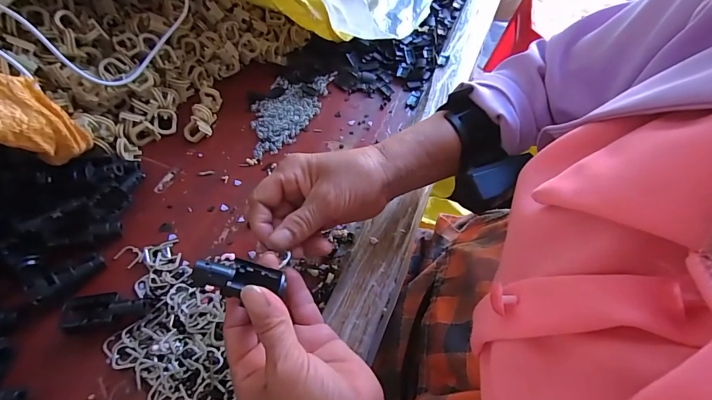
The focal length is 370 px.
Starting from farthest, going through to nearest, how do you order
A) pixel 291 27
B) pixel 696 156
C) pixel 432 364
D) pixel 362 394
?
pixel 291 27
pixel 432 364
pixel 362 394
pixel 696 156

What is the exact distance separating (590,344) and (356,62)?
16.55 inches

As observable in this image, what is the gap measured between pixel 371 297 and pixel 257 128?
0.228 m

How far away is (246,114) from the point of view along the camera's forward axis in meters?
0.425

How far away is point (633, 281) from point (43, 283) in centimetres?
36.5

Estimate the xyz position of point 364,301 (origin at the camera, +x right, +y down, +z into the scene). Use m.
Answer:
(0.007, 0.080, 0.290)

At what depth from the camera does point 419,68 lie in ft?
1.556

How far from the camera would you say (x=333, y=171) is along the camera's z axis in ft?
0.849

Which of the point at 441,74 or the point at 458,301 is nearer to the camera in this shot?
the point at 458,301

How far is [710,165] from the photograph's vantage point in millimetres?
121

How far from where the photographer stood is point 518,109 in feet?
0.944

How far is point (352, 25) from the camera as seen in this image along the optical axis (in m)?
0.425

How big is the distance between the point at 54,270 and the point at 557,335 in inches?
13.47

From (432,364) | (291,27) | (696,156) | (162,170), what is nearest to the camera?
(696,156)

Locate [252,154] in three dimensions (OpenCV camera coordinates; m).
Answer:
(-0.109, -0.048, 0.387)

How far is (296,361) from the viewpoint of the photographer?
19.3 cm

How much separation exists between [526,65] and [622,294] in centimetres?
22.4

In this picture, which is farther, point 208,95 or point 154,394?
point 208,95

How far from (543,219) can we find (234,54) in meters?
0.398

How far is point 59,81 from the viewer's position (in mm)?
346

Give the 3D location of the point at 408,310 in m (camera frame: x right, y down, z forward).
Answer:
(0.054, 0.113, 0.377)

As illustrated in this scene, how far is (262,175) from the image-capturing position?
377 millimetres

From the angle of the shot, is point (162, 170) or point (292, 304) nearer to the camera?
point (292, 304)
